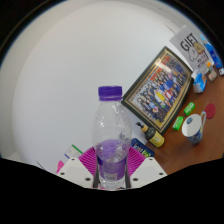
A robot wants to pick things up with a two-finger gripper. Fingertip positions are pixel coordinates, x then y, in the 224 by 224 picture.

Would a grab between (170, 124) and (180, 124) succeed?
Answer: No

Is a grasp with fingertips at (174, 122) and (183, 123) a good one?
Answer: Yes

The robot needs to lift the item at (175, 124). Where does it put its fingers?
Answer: [[173, 123], [184, 123]]

